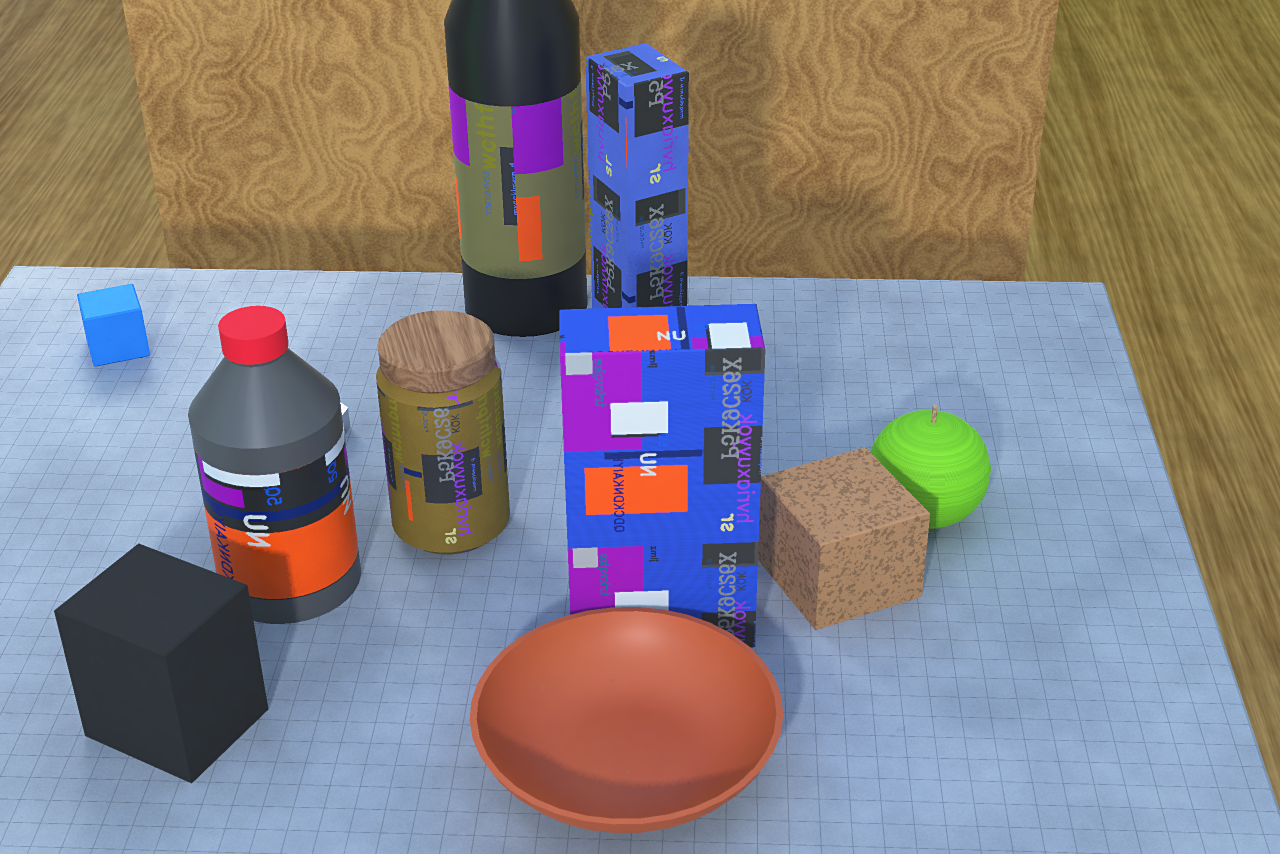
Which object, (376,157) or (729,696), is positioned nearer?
(729,696)

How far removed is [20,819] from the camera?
0.768 meters

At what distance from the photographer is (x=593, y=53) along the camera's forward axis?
55.45 inches

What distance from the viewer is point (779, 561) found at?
2.896ft

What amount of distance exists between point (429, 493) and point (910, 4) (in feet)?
2.223

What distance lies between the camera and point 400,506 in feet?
2.959

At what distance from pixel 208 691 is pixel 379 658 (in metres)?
0.098

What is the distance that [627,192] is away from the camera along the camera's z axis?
0.966 meters

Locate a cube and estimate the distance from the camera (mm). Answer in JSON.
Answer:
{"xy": [113, 324], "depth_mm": 1054}

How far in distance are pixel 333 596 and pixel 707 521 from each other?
0.195 meters

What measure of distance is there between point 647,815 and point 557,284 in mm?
406

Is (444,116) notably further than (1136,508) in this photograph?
Yes

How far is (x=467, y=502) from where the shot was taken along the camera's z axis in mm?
892

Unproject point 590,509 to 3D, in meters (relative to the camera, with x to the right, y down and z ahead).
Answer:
(-0.022, 0.037, 0.803)

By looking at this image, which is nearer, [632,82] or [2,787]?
[2,787]

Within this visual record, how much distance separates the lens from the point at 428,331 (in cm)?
87.6

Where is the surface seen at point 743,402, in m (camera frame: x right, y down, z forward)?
(0.044, -0.011, 0.775)

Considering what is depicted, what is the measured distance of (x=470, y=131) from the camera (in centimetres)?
102.2
